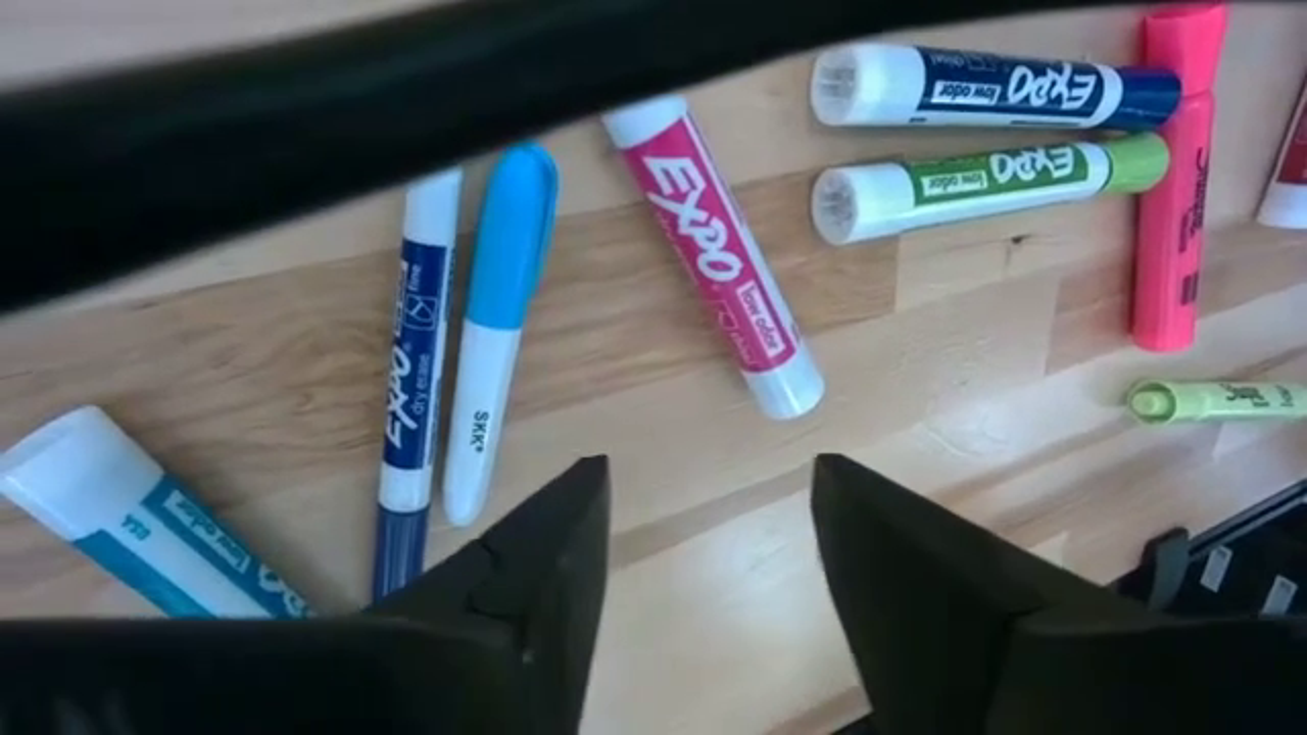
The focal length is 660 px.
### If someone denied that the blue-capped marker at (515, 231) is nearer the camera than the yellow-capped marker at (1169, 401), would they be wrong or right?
wrong

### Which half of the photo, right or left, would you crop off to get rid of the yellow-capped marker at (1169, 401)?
right

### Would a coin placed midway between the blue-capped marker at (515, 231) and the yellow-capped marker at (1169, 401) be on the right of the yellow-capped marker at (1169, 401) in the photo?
no

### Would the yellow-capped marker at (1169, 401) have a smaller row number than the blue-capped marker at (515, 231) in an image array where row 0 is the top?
no

